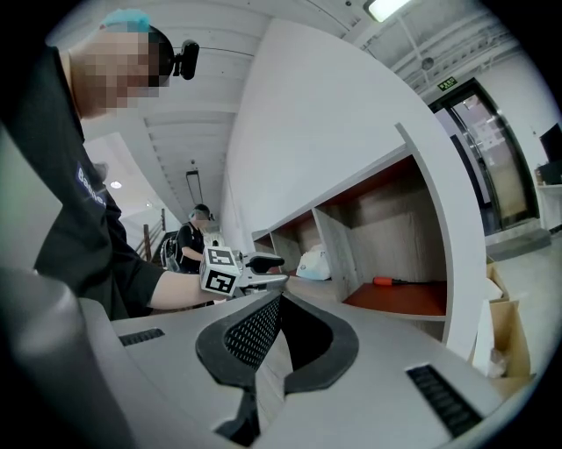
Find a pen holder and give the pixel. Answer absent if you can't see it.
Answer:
absent
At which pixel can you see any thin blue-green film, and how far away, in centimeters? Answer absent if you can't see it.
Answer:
absent
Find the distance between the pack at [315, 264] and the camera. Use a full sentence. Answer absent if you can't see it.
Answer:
The distance between the camera and the pack at [315, 264] comes out to 38.8 cm.
